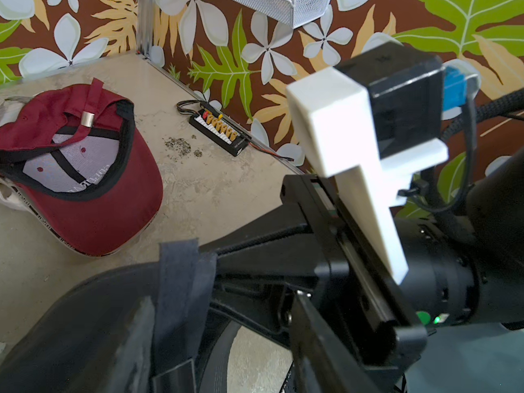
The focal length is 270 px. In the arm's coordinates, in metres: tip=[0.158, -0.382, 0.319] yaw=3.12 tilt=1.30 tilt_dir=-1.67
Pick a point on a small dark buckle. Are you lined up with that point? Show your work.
Small dark buckle: at (173, 381)
Spot straight below the gripper: (200, 346)
Gap right in the image ≈ -0.010 m
Gap up in the image ≈ -0.010 m
Image right, in the arm's axes = (cos(yaw), sin(yaw)) = (cos(3.12), sin(3.12)) = (-1.000, 0.022)
Image up, in the arm's axes = (-sin(yaw), cos(yaw)) = (-0.022, -1.000)
Move = gap right × image right + gap up × image up = -0.010 × (-1.000, 0.022) + (-0.010) × (-0.022, -1.000) = (0.010, 0.010) m
New position = tip + move = (0.158, -0.382) + (0.010, 0.010) = (0.168, -0.372) m
Length of the move = √(0.010² + 0.010²) = 0.014 m
Lined up (within 0.02 m)? 0.014 < 0.02, so yes
